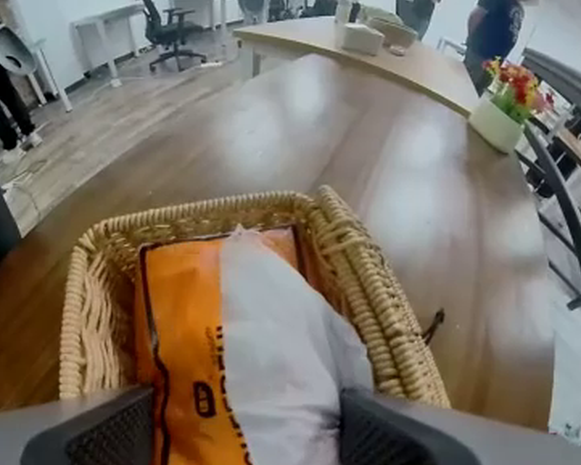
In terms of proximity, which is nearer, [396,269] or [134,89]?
[396,269]

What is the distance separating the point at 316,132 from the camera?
376 millimetres

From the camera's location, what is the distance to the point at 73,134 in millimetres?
1519

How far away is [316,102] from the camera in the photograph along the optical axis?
44.6 cm

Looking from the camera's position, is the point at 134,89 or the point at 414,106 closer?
the point at 414,106

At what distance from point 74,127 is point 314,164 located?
2.390 meters

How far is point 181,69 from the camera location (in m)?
2.368

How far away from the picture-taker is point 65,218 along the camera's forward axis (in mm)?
207

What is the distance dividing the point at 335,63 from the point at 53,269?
780 mm

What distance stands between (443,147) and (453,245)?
0.847ft

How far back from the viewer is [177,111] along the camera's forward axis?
71.96 inches

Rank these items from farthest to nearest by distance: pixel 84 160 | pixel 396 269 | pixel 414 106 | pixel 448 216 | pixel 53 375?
pixel 84 160 > pixel 414 106 > pixel 448 216 > pixel 396 269 > pixel 53 375

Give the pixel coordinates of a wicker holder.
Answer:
[98, 271]

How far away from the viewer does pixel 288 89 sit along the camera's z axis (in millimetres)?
468

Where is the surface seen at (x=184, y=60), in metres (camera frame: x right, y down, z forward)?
(-1.114, -2.022, 2.394)

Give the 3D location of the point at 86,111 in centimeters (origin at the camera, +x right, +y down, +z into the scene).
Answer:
(-183.6, -123.5, 173.8)

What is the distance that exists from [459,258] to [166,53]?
3.371m

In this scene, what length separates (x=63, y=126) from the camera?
5.191 ft
